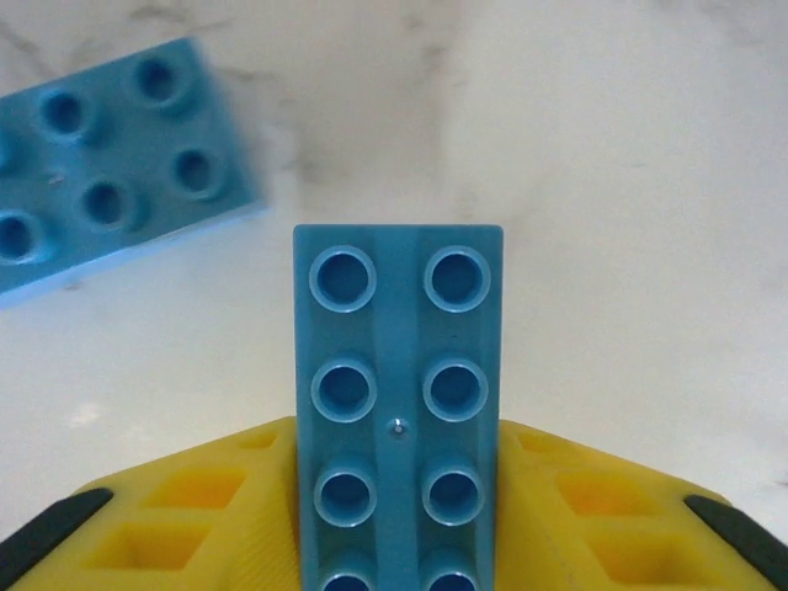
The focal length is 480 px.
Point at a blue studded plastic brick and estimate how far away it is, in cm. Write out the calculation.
Location: (398, 302)
Edges: (298, 408), (498, 408)
Span in the image = 498 − 298 = 200 px
Actual span ≈ 3.1 cm
Depth = focal length × actual span ÷ span in the image = 480 × 3.1 ÷ 200 = 7.4 cm
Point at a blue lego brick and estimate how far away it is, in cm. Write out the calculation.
Location: (121, 159)
Edges: (63, 77), (131, 251)
Span in the image = √((131 − 63)² + (251 − 77)²) = 187 px
Actual span ≈ 3.1 cm
Depth = focal length × actual span ÷ span in the image = 480 × 3.1 ÷ 187 = 8.0 cm
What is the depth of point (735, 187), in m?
0.120
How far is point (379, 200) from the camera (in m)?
0.110
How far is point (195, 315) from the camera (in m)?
0.108
